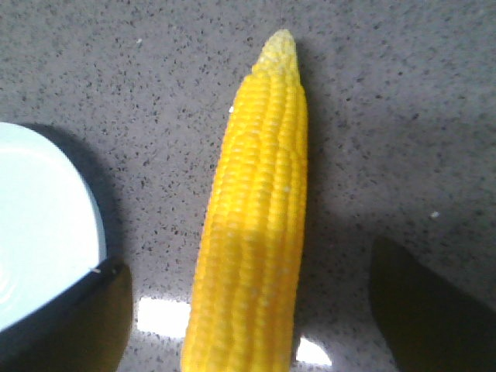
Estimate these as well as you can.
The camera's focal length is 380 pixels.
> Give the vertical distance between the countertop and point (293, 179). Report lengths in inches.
1.5 inches.
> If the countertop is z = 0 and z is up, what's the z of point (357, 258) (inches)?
0.0 inches.
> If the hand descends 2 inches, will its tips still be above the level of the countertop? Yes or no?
Yes.
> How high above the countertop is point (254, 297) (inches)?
1.9 inches.
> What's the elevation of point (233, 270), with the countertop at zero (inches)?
1.9 inches.
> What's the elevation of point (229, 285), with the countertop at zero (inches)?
1.9 inches.
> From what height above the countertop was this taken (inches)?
8.3 inches.
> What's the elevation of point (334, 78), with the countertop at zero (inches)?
0.0 inches.
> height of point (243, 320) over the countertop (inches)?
1.9 inches.
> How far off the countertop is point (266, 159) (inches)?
1.8 inches.
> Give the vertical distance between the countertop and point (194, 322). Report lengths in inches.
1.7 inches.
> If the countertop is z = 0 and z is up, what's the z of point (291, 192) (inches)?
1.5 inches.
